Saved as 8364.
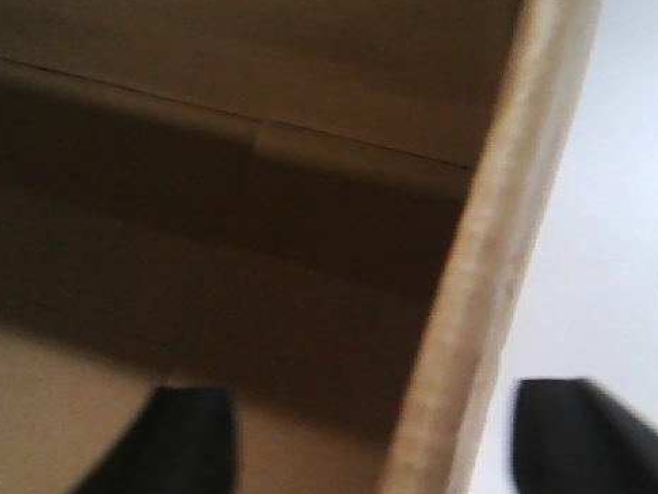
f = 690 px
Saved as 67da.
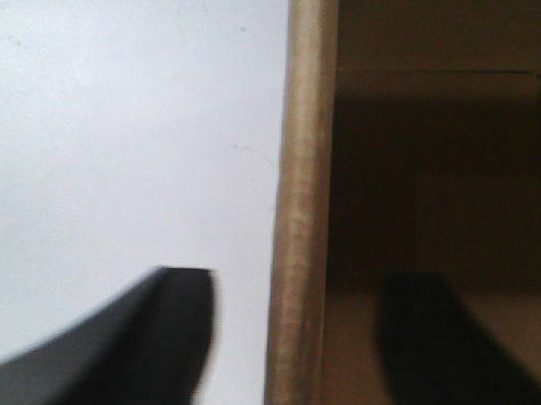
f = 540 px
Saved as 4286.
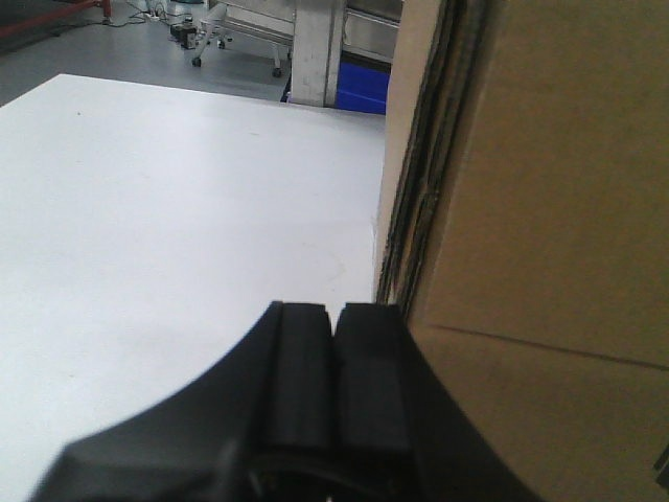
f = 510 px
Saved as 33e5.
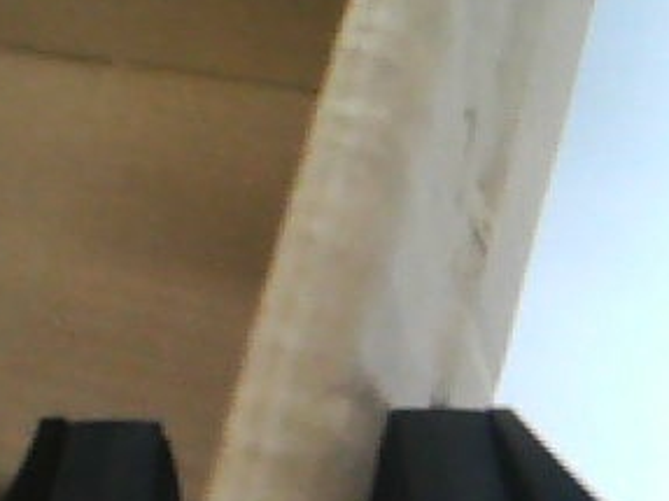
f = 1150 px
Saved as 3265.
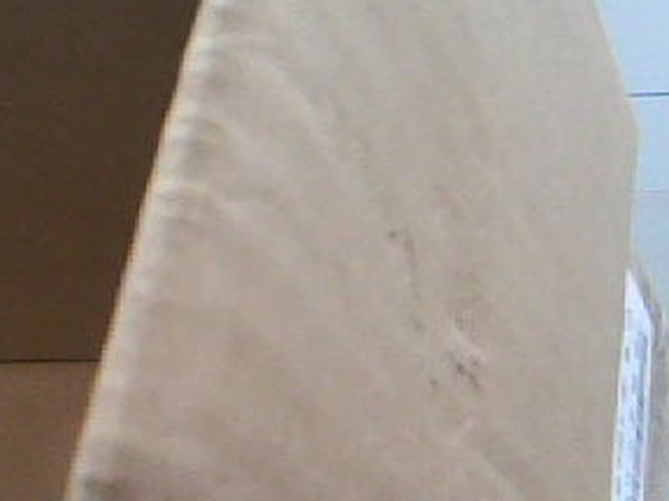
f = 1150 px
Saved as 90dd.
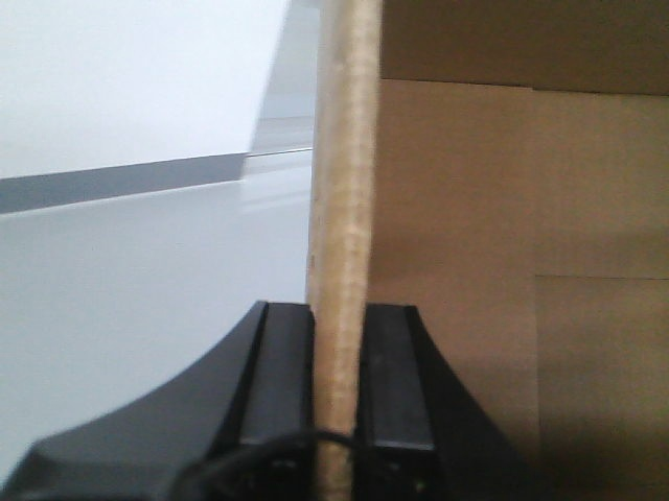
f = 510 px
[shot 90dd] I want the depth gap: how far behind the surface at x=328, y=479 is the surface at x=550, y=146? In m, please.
Something like 0.264 m.
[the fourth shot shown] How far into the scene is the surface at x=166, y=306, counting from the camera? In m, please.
Maybe 0.350 m.
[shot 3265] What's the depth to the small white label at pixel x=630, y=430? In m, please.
Around 0.241 m.
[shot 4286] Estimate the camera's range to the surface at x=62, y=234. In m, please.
The surface at x=62, y=234 sits about 0.413 m away.
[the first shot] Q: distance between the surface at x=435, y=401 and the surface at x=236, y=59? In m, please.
It comes to 0.261 m.
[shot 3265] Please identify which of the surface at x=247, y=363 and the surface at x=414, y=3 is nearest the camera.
The surface at x=247, y=363 sits closer.
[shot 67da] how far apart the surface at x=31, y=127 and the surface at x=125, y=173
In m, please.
The distance is about 0.074 m.
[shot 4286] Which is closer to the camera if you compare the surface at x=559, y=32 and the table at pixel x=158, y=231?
The surface at x=559, y=32 is closer to the camera.
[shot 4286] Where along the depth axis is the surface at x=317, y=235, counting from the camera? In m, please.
The depth is 0.452 m.
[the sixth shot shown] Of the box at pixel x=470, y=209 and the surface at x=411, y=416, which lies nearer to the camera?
The surface at x=411, y=416 is closer.
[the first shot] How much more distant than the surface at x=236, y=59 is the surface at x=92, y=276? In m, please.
Just about 0.056 m.
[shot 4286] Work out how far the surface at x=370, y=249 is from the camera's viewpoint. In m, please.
It's roughly 0.443 m from the lens.
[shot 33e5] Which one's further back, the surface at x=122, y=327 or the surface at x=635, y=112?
The surface at x=635, y=112 is deeper.
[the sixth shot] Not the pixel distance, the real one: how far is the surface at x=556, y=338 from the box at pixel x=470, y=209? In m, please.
Roughly 0.099 m in a straight line.
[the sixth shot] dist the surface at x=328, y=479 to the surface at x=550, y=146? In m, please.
roughly 0.318 m
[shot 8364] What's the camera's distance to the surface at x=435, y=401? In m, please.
It's roughly 0.088 m from the lens.
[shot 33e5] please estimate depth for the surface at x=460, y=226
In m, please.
Around 0.137 m.
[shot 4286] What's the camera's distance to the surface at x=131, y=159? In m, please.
Estimated at 0.536 m.
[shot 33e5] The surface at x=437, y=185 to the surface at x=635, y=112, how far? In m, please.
roughly 0.514 m
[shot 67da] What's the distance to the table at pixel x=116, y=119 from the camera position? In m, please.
Roughly 0.374 m.
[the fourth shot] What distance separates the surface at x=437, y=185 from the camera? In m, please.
Its depth is about 0.113 m.
